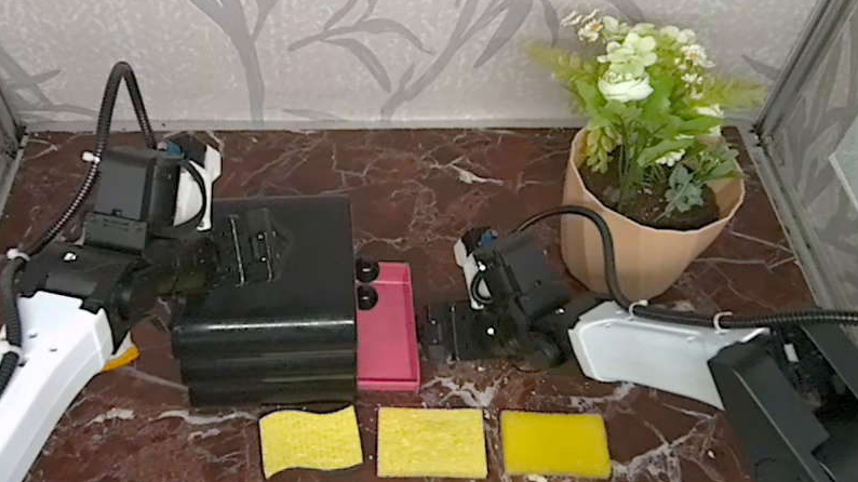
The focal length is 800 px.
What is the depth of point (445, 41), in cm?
116.1
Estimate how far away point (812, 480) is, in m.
0.49
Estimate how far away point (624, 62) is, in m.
0.86
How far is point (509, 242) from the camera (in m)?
0.78
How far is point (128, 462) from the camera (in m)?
0.90
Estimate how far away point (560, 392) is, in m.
0.95
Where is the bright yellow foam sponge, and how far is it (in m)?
(575, 445), 0.901 m
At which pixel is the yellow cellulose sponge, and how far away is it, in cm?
(411, 442), 90.1 cm
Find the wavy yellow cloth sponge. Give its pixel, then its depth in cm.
(290, 439), 89.4 cm
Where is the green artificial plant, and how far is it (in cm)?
(635, 90), 85.2 cm
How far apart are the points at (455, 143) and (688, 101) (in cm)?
41.7
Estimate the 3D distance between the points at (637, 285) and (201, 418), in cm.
55.2
